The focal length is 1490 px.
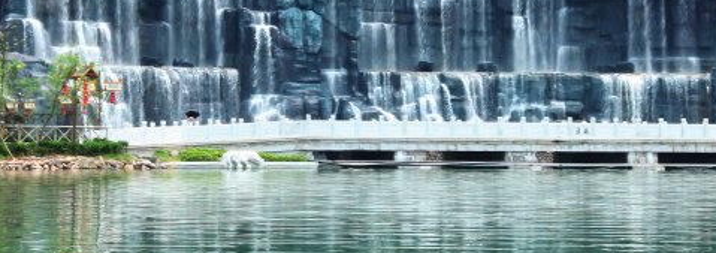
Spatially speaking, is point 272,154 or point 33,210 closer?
point 33,210

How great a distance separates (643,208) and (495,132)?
3011 centimetres

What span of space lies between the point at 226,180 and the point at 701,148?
2505cm

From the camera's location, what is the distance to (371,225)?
93.0 feet

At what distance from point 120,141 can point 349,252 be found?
36.2 meters

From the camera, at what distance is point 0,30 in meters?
77.9

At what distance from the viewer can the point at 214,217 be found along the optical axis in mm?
29620

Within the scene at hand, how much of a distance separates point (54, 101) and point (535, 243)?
4090cm

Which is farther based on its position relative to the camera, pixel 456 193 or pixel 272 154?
pixel 272 154

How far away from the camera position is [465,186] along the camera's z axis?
4459 centimetres

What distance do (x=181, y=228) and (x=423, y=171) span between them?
102 ft

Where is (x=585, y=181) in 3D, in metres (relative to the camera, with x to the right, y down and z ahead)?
(7.45, 1.81, 49.13)

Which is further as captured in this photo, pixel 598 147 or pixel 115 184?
pixel 598 147

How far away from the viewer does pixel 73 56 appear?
2500 inches

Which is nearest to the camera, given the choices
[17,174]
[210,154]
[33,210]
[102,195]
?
[33,210]

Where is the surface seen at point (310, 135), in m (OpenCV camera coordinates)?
(-2.02, 0.38, 62.96)

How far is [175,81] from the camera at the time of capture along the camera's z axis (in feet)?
255

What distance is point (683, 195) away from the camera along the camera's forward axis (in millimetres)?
40260

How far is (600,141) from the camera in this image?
63.9 meters

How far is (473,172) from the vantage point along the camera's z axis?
56.2 meters

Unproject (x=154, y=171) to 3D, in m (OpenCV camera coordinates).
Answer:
(-7.32, 1.61, 53.76)

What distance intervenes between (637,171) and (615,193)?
18852 millimetres

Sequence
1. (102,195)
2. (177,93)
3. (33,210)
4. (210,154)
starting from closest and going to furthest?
(33,210) → (102,195) → (210,154) → (177,93)
